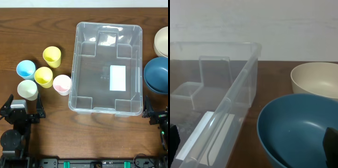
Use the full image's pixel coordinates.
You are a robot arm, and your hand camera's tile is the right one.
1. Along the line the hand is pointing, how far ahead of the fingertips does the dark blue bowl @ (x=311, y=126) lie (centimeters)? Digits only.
16
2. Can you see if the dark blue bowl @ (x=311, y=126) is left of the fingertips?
no
